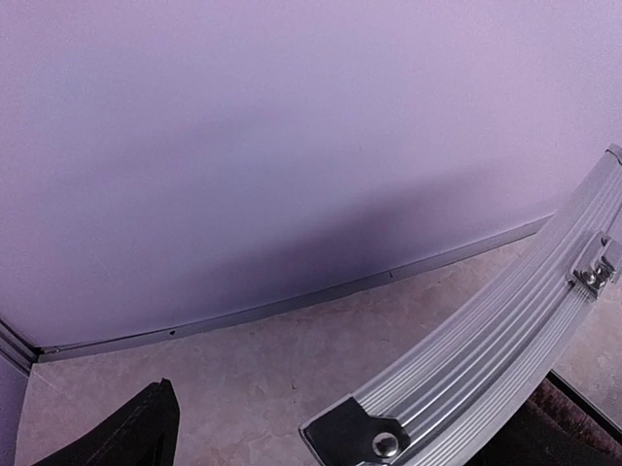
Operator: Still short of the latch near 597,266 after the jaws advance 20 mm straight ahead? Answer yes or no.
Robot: No
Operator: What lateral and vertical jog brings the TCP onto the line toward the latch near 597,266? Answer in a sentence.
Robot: The sideways and vertical offset from the gripper's axis to the latch near 597,266 is 91 mm to the right and 40 mm up.
